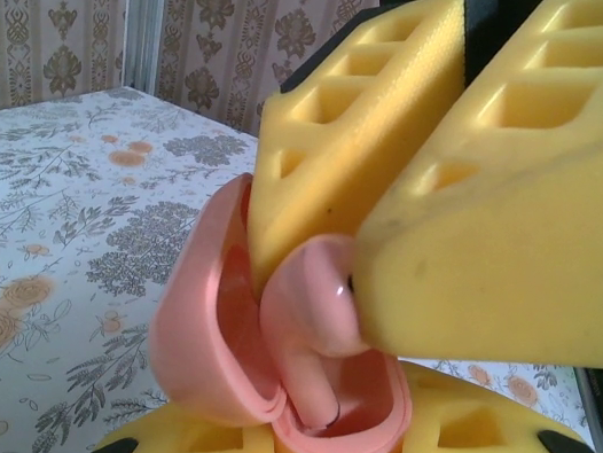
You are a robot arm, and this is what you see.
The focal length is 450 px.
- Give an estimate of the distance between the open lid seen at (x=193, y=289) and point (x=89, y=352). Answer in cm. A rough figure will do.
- 29 cm
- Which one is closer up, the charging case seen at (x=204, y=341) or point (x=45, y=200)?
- The charging case seen at (x=204, y=341)
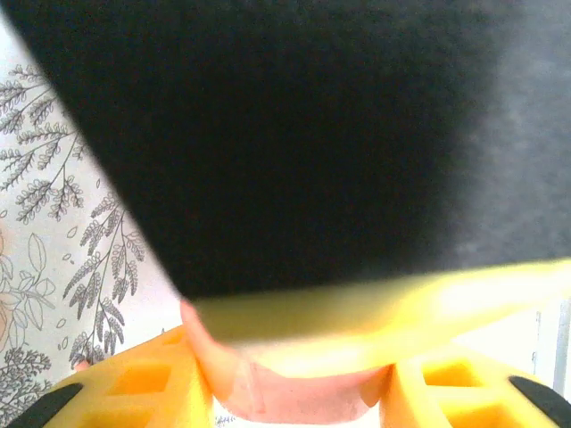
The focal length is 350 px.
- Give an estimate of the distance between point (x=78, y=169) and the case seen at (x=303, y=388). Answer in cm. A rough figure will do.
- 18 cm
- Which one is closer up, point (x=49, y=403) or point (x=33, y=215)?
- Point (x=49, y=403)
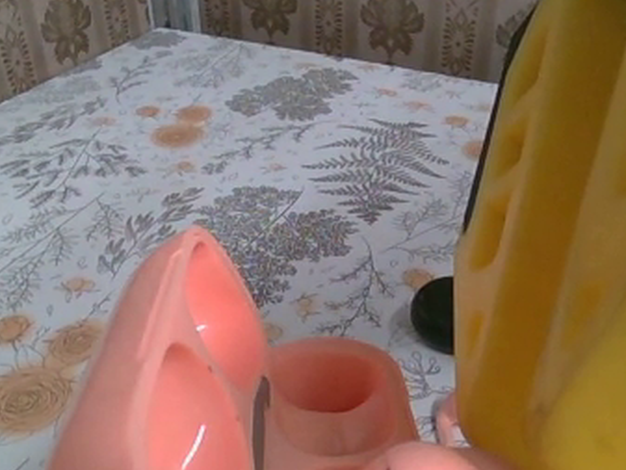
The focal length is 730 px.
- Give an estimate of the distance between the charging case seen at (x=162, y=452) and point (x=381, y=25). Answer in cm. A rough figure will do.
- 74 cm
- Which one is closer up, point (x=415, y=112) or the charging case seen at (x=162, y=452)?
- The charging case seen at (x=162, y=452)
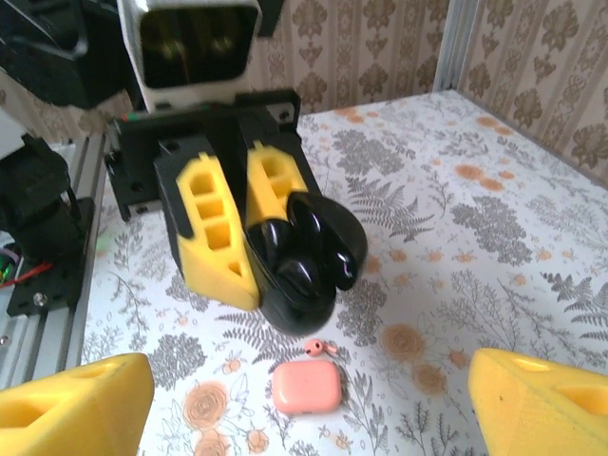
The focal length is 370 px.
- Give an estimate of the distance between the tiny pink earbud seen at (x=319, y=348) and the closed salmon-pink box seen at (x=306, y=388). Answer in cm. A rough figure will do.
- 5 cm
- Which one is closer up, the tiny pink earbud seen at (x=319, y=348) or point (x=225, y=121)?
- Point (x=225, y=121)
